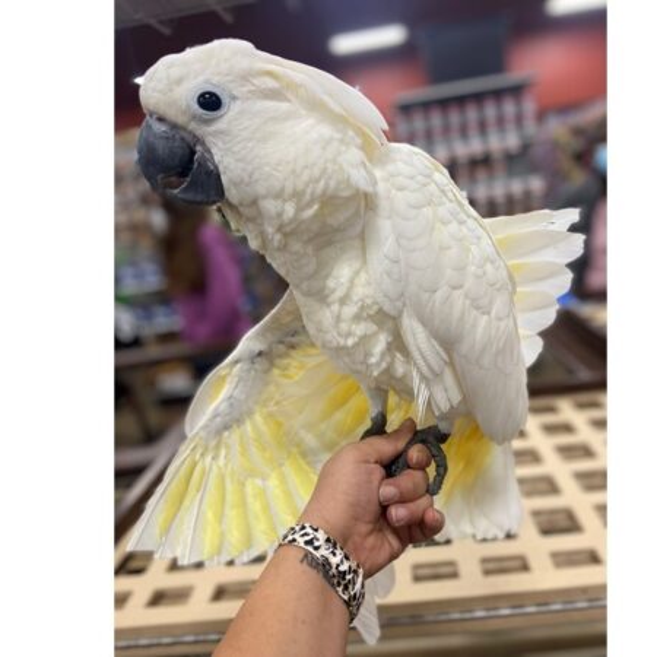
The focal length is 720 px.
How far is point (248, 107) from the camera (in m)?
0.42
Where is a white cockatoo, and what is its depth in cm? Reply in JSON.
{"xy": [340, 307], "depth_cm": 47.5}
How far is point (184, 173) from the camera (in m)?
0.43
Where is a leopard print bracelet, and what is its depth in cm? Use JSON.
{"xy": [330, 564], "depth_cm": 49.1}
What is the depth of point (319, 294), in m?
0.48
